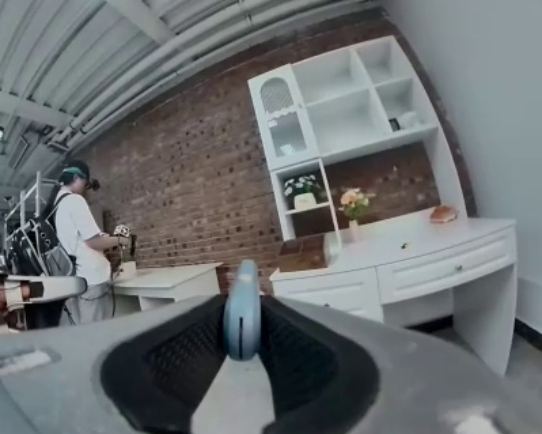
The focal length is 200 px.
- I want to know how far pixel x=67, y=193 is from the camera. Tell me briefly.
- 0.81 m.
- What is the Euclidean distance between pixel x=110, y=165 and pixel x=170, y=233? Tell me briefly.
- 1.28 m or so.
- From this vantage point, how far off is pixel x=137, y=125? Tell me briefly.
- 1.84 m.
- What's the camera depth reading for pixel x=224, y=161? Tell me briefly.
- The depth is 1.58 m.
